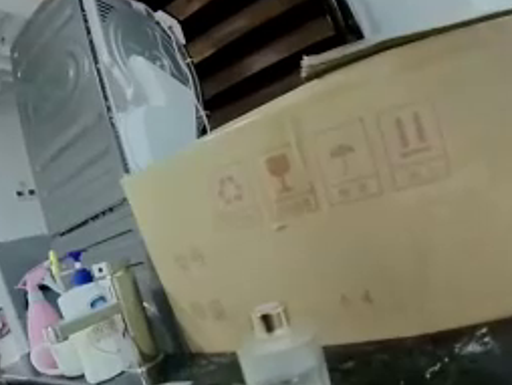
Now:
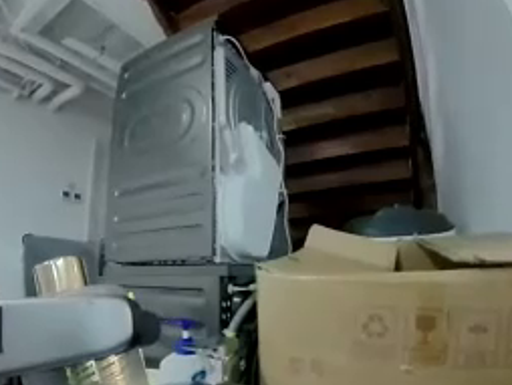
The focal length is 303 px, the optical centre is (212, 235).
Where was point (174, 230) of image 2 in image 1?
[93, 183]
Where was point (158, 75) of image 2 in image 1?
[41, 42]
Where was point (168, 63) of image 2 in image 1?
[46, 26]
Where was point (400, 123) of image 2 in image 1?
[320, 15]
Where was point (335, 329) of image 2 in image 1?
[197, 208]
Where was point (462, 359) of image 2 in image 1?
[338, 195]
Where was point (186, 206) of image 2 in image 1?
[94, 155]
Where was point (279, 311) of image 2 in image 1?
[149, 210]
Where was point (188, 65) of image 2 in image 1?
[62, 20]
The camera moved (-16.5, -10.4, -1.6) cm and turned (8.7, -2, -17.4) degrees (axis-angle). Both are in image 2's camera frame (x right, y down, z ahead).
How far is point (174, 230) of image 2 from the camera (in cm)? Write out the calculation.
Match in image 1: (93, 183)
Lens distortion: too large to triangulate
Estimated depth: about 90.2 cm
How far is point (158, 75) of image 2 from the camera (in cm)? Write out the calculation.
Match in image 1: (41, 42)
Lens distortion: too large to triangulate
Estimated depth: about 101.6 cm
